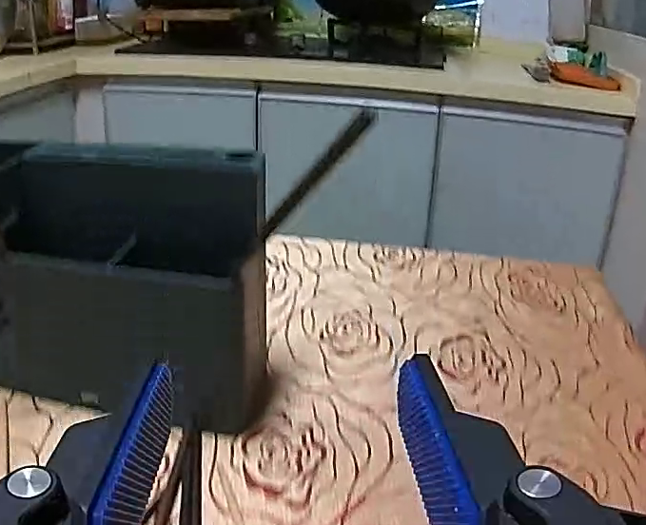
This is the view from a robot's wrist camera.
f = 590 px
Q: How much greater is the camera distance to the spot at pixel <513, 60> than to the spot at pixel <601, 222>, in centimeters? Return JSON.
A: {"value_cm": 24.1}
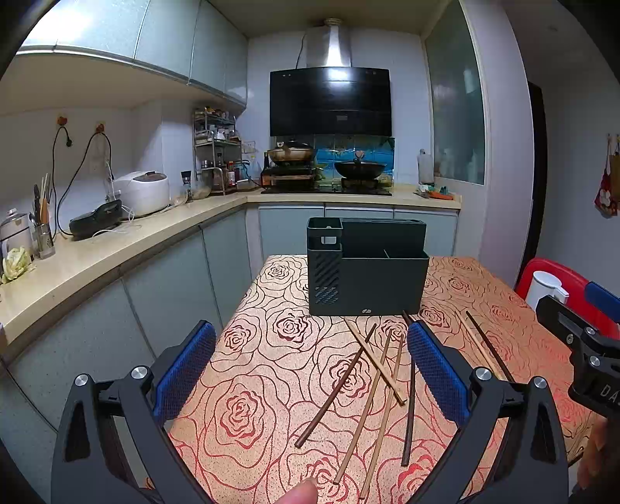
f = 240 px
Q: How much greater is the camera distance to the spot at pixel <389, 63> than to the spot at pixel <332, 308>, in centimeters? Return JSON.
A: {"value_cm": 86.2}
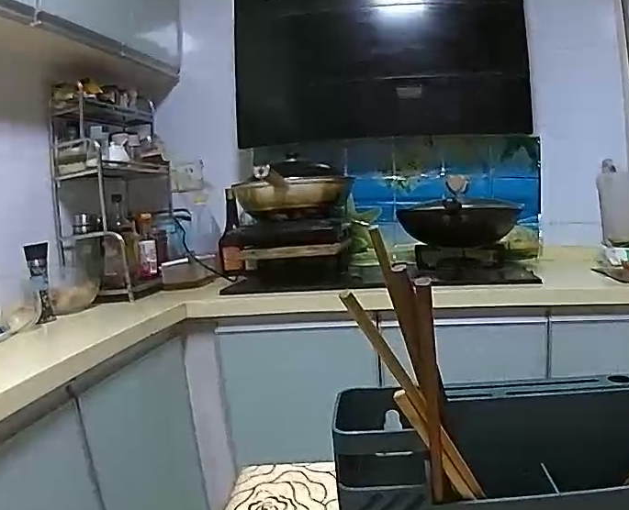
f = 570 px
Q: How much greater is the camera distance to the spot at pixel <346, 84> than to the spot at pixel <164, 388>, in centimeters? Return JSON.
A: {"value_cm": 43.6}
